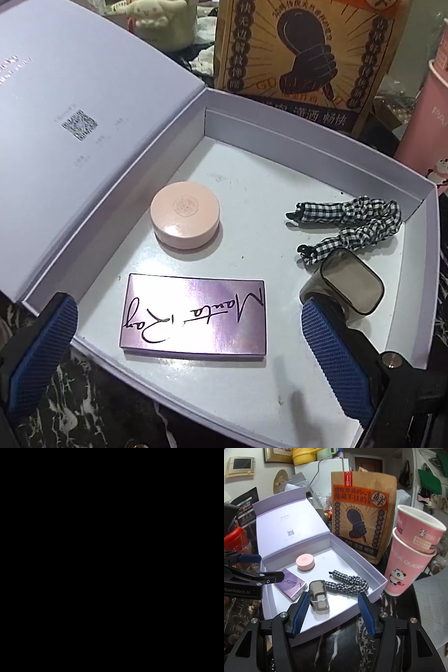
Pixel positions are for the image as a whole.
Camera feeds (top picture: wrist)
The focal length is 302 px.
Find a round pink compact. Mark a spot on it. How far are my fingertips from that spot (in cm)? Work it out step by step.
Where the fingertips would meet: at (186, 291), depth ≈ 13.1 cm
Round pink compact: at (185, 221), depth ≈ 21.0 cm
Forward = object depth - fingertip depth = 21.0 - 13.1 = 7.9 cm
Right of the fingertips ≈ -0.1 cm
Down from the fingertips ≈ -2.9 cm
Distance = sqrt(forward^2 + right^2 + down^2) = sqrt(7.9^2 + (-0.1)^2 + (-2.9)^2) = 8.4 cm
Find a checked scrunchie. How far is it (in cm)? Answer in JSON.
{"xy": [363, 236], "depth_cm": 20.1}
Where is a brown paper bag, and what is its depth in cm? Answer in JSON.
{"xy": [311, 18], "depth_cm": 18.5}
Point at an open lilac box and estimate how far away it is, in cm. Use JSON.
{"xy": [426, 273], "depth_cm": 16.0}
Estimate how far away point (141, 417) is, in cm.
15.7
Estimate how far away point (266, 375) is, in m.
0.17
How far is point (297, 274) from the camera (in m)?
0.21
